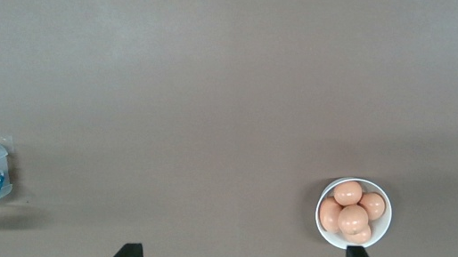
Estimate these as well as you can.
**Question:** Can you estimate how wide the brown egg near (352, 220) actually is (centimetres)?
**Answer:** roughly 4.3 cm

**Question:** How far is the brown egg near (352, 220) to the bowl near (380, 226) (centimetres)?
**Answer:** roughly 6.4 cm

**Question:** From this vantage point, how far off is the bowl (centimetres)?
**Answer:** roughly 54.1 cm

